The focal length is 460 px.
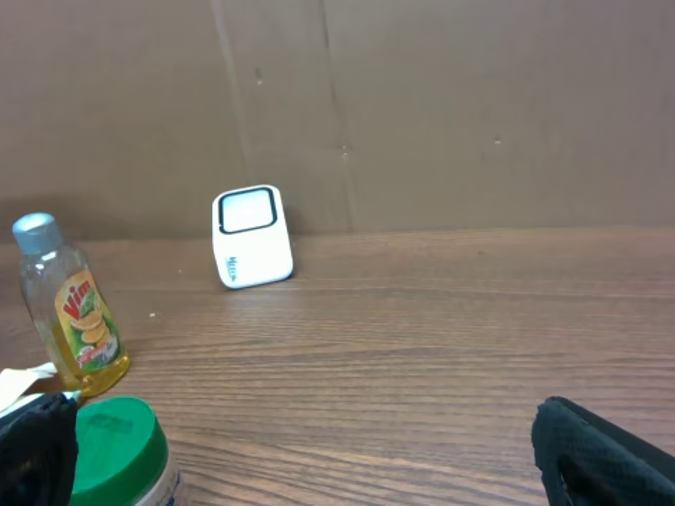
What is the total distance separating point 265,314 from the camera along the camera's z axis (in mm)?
490

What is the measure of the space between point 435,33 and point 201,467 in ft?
1.62

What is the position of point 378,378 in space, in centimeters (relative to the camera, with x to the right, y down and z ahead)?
(3.4, 10.3, 37.6)

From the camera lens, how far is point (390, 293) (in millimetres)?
495

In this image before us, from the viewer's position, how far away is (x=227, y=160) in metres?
0.66

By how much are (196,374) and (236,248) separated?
167mm

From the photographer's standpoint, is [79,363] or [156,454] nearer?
[156,454]

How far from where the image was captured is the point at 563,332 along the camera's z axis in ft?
1.31

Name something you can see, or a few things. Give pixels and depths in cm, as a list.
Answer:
- green-lidded jar (113, 449): 23.2 cm
- yellow liquid bottle (78, 316): 37.5 cm
- brown cardboard wall (435, 97): 55.0 cm

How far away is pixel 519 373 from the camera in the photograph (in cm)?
36.1

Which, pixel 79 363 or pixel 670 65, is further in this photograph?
pixel 670 65

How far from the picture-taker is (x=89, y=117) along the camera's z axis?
694mm

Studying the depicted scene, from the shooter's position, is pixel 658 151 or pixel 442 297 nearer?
pixel 442 297

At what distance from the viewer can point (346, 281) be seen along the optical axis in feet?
1.74

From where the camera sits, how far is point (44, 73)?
0.68 m

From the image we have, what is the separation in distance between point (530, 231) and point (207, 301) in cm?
40.9

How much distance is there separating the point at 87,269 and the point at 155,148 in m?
0.35

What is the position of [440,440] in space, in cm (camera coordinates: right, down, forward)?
(7.0, 12.8, 31.4)
